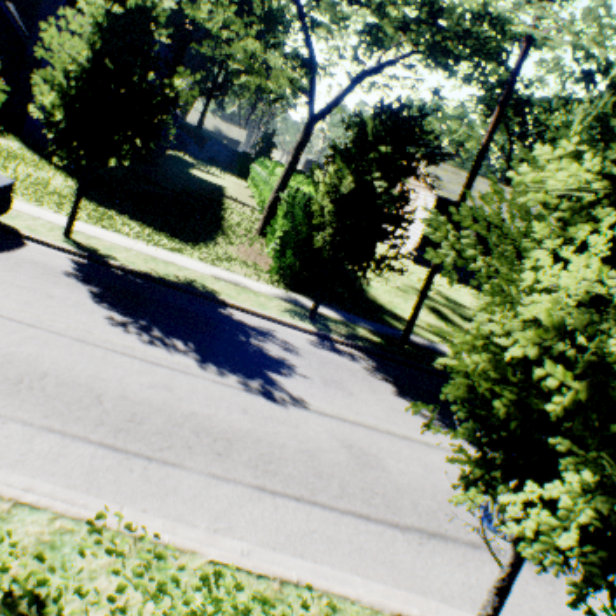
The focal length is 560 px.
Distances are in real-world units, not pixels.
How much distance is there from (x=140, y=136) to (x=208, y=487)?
10520 mm

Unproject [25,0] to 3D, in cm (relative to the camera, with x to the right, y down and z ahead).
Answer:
(-1527, -1659, 2674)

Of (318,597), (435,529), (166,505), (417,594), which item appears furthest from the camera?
(435,529)

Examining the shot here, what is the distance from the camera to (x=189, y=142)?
5953 cm

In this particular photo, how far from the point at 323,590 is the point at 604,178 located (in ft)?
15.1

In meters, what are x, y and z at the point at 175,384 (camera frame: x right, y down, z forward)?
(-2.18, 1.19, 9.05)

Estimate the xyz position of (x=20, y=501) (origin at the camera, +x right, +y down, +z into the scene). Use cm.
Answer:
(-276, 181, 530)

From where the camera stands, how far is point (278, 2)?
765 inches

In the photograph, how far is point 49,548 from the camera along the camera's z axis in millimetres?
4983

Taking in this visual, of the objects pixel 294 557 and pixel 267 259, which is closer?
pixel 294 557

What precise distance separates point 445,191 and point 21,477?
30696 mm

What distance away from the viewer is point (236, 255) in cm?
2018

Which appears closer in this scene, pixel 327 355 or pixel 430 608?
pixel 430 608

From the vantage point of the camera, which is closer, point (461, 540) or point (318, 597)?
point (318, 597)

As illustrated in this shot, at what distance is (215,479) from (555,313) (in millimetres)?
4710

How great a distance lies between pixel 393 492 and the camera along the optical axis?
8.70m

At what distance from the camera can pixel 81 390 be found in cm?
774

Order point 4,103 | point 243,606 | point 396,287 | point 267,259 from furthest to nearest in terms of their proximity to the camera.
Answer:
point 4,103, point 396,287, point 267,259, point 243,606

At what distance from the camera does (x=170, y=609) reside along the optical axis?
4989 mm

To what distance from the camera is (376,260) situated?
50.7 ft

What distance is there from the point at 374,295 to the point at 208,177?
73.8 feet

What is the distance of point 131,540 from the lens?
550 cm

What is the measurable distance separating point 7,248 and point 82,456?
748 centimetres
